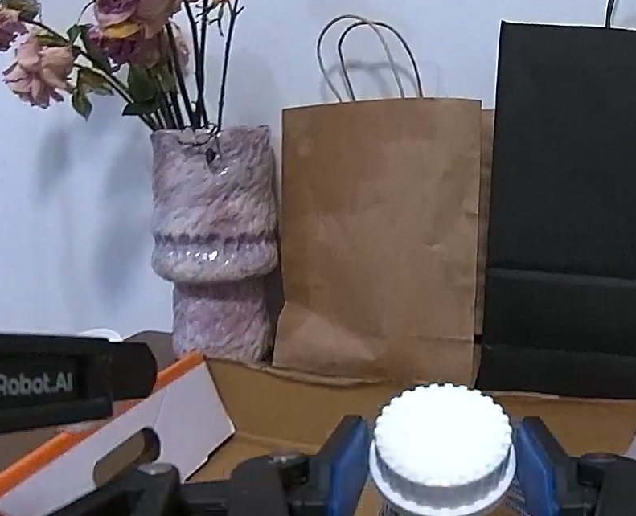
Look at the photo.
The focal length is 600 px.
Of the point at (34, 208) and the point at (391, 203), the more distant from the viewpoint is the point at (34, 208).
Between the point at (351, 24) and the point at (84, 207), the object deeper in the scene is the point at (84, 207).
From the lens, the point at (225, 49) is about 60 cm away.
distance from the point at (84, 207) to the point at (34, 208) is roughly 12 cm
